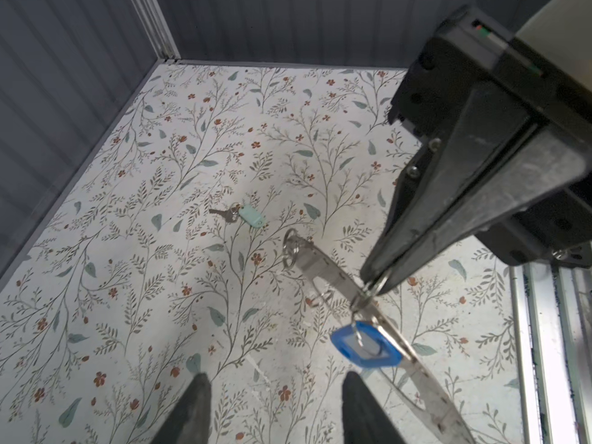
Along the camera's left-right direction, which way would the blue-tagged key at (366, 343) have to move to get closer to the mint-tagged key at (248, 215): right or left?
1: right
2: left
-> 2: left
If the arm must grab whichever item is horizontally nearer the left edge of the image, which does it take, the mint-tagged key at (248, 215) or the blue-tagged key at (366, 343)?
1: the mint-tagged key
2: the blue-tagged key
-> 1: the mint-tagged key
With fake shallow focus locked on the nearest part of the scene, which of the blue-tagged key at (366, 343) or the mint-tagged key at (248, 215) would look softer?
1: the mint-tagged key
2: the blue-tagged key
-> 1: the mint-tagged key
